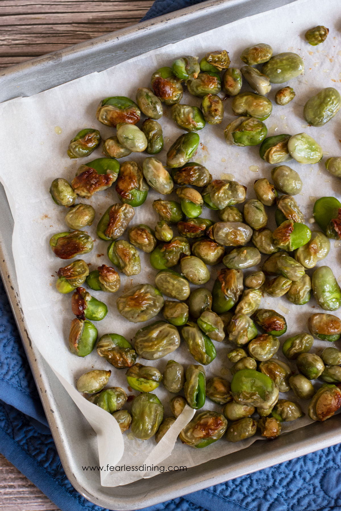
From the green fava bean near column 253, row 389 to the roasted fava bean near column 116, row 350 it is 7.9 cm.
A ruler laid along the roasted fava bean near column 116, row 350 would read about 2.4 cm.
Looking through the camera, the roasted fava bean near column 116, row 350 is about 29.9 cm away.
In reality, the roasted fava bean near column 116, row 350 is 1.6 cm wide.
